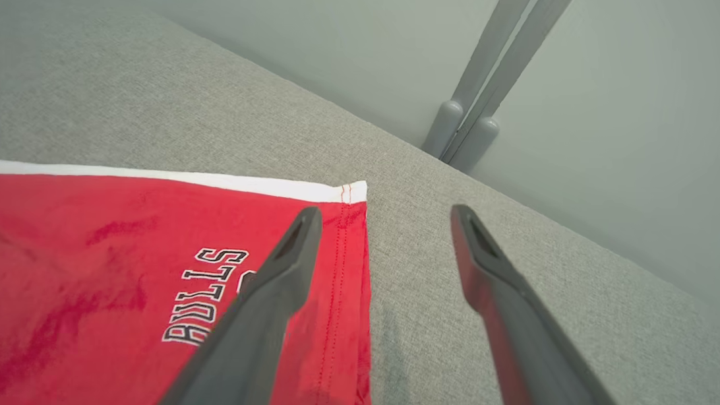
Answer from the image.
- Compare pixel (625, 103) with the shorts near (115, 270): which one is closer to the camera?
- the shorts near (115, 270)
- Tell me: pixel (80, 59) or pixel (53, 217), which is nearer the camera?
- pixel (53, 217)
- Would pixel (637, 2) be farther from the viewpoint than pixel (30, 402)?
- yes
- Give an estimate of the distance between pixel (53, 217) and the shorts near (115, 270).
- roughly 0.047 m
